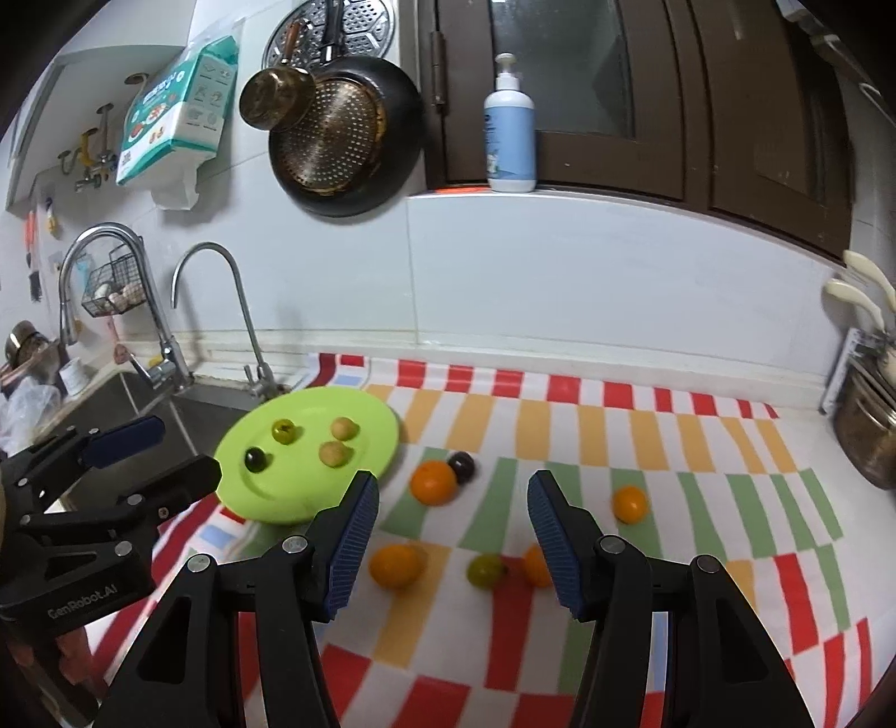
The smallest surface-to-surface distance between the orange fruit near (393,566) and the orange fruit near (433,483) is 4 cm.
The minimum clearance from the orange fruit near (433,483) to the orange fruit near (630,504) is 14 cm.
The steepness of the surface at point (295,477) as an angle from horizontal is 1 deg.
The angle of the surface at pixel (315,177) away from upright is 7 deg.
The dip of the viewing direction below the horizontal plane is 28 deg.
